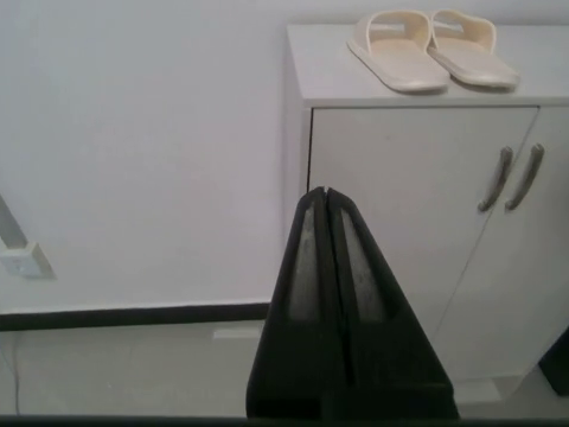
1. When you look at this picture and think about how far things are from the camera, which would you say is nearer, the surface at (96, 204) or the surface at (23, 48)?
the surface at (23, 48)
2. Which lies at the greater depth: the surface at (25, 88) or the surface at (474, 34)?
the surface at (25, 88)
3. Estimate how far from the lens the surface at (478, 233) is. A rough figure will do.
0.47 metres
